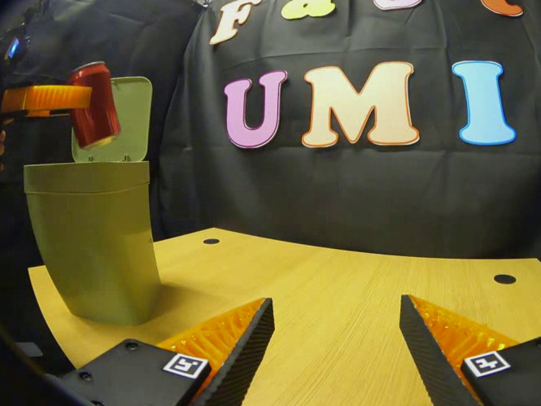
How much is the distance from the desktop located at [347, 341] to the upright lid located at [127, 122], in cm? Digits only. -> 55.0
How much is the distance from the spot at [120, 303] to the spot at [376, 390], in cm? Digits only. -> 36.4
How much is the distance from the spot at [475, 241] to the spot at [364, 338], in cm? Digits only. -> 47.4
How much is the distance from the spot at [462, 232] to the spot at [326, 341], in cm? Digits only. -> 50.3
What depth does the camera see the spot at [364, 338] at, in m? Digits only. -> 0.306
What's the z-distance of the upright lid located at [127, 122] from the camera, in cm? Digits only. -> 43.6
